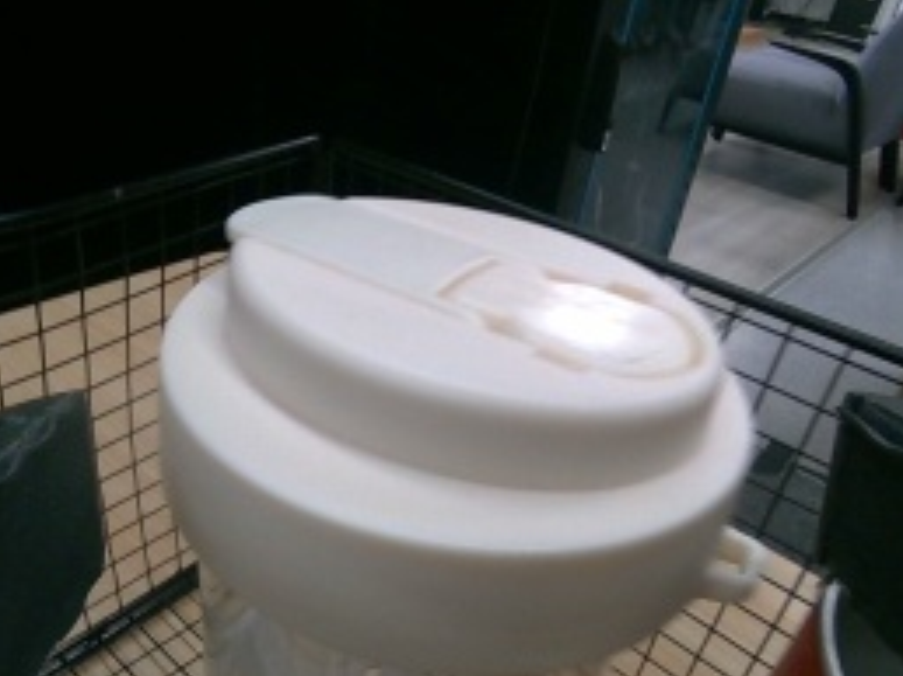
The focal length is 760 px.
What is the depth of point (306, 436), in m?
0.090
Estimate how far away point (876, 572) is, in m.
0.078
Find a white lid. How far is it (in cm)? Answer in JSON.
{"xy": [460, 415], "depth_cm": 8.2}
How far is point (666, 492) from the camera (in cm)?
8.6
